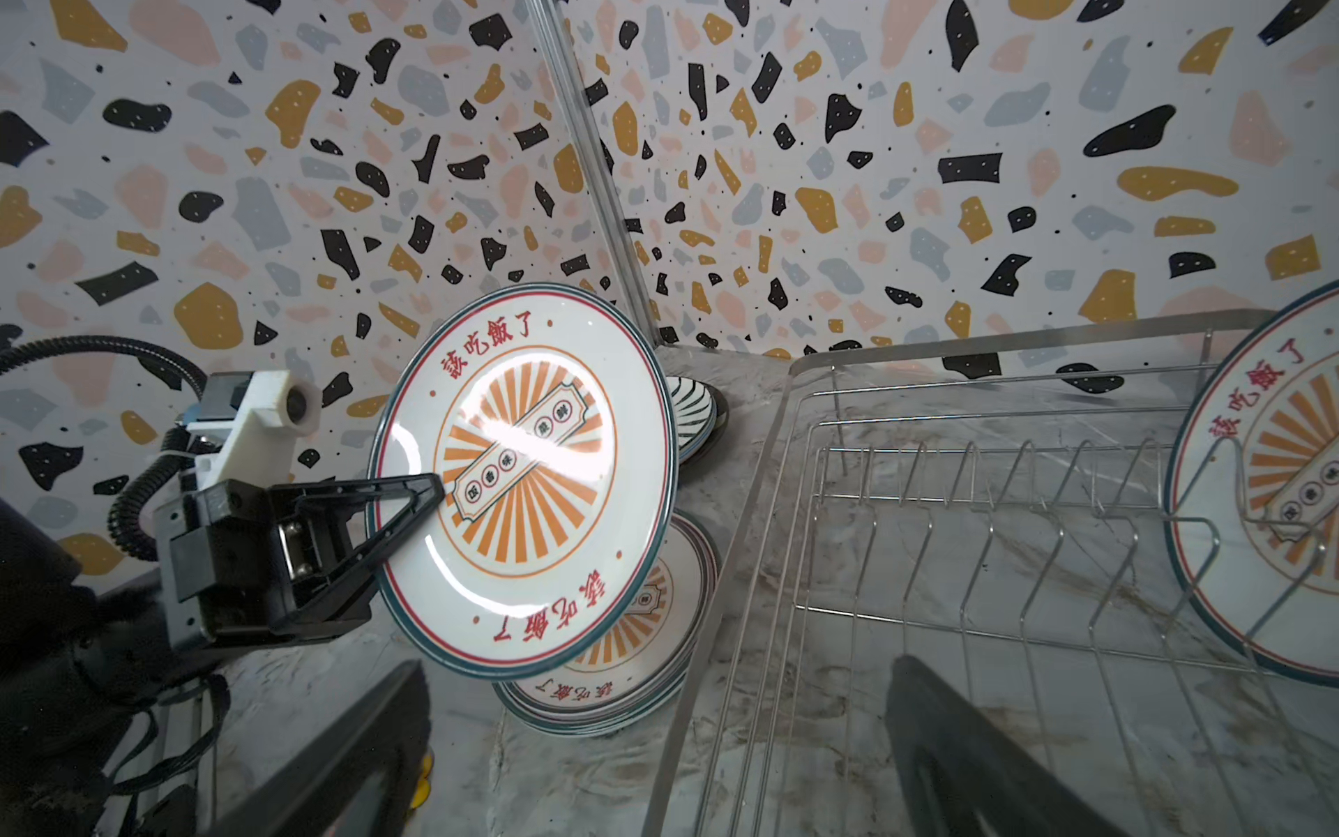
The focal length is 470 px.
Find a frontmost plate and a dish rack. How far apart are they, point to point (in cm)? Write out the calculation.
Frontmost plate: pixel (527, 408), depth ≈ 24.5 cm
Dish rack: pixel (950, 530), depth ≈ 37.0 cm
Offset in the image plane ≈ 31.2 cm
Depth offset = 37.0 - 24.5 = 12.5 cm
Distance = sqrt(offset in the image plane^2 + depth offset^2) = sqrt(31.2^2 + 12.5^2) = 33.6 cm
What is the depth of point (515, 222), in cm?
72.1
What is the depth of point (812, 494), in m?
0.437
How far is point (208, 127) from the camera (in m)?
0.494
